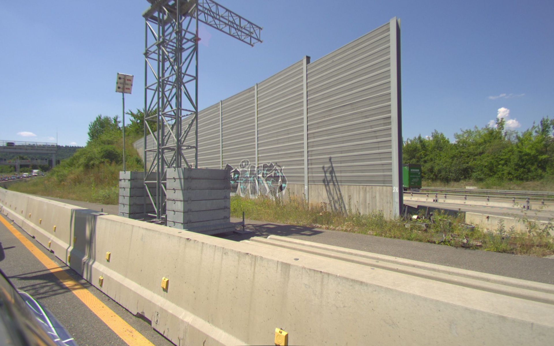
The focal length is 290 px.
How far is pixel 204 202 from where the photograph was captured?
21.5ft

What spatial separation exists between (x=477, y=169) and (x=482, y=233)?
1672 inches

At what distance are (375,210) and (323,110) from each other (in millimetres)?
4013

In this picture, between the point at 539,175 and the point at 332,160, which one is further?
the point at 539,175

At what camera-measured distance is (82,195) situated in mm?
19588

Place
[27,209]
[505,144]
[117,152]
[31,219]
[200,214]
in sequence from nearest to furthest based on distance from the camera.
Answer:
[200,214]
[31,219]
[27,209]
[117,152]
[505,144]

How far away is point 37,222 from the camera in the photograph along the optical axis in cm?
691

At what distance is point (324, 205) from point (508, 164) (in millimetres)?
41260

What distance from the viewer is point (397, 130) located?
8.05 m

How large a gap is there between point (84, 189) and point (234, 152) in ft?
49.3

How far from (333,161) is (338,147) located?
0.51 m

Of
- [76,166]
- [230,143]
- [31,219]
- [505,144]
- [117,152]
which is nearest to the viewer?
[31,219]

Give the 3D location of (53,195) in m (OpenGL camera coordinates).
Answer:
(-17.07, -1.80, -22.45)

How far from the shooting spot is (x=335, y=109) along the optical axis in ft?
33.2

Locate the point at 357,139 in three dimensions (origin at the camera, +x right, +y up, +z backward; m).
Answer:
(2.74, 1.03, -9.27)

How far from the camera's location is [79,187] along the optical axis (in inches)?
1032

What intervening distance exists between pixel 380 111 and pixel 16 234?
418 inches

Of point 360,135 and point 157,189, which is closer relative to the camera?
point 157,189

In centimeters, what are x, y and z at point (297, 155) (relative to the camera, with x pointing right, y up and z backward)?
(103, 67, -1191)

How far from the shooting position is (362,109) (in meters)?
9.09

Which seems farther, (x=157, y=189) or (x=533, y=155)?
(x=533, y=155)

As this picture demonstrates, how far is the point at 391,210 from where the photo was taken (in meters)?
8.17

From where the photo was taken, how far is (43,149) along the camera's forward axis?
175 ft
